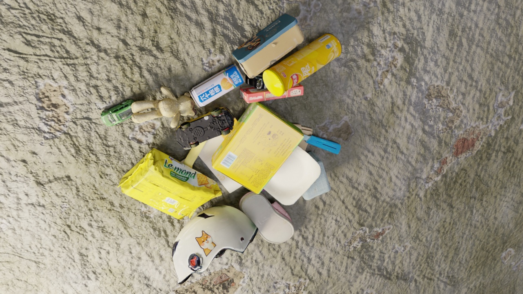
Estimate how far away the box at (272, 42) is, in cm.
91.2
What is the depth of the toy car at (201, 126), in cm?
94.8
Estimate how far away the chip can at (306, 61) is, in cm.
93.5
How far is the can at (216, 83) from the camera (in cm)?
94.0
